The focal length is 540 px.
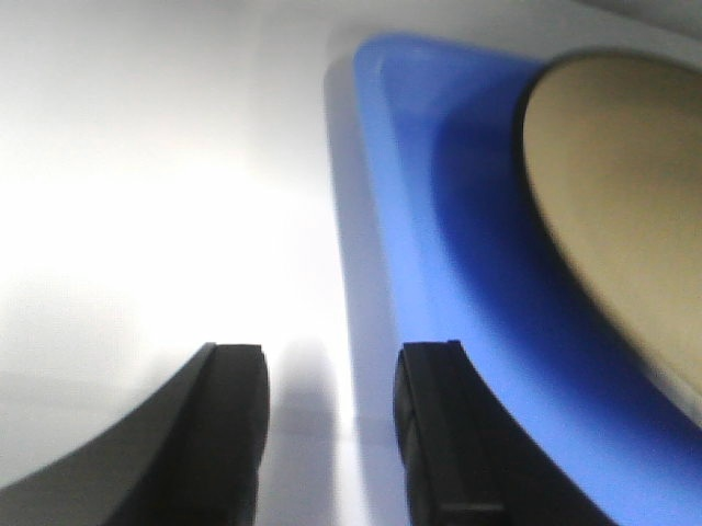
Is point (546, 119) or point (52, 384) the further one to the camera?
point (546, 119)

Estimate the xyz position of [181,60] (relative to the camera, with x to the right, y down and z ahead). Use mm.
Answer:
(-76, -87, 265)

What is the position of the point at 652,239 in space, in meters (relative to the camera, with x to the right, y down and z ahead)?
(0.130, 0.000, 0.226)

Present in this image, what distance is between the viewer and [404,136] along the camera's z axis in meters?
0.267

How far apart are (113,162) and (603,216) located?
0.199 meters

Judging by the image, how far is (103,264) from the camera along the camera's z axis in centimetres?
19.2

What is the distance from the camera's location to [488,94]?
288mm

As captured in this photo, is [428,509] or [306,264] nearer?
[428,509]

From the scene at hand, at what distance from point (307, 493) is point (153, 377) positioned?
0.195ft

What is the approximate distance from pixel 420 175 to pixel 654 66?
0.142 metres

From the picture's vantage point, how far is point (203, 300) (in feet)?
0.629

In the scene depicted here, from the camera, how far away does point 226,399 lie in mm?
86

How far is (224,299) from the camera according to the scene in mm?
194

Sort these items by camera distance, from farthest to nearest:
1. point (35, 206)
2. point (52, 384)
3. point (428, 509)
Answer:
point (35, 206)
point (52, 384)
point (428, 509)

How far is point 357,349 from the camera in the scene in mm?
193

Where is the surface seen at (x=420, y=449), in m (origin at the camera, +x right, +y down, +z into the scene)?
(0.012, 0.030, 0.076)

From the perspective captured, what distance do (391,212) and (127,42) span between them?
163 mm

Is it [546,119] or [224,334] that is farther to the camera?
[546,119]

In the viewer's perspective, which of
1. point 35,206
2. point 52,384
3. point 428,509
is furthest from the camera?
point 35,206

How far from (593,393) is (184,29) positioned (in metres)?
0.255

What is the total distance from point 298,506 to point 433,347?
3.41 inches

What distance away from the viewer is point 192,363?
0.307 ft

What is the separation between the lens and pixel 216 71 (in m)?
0.265
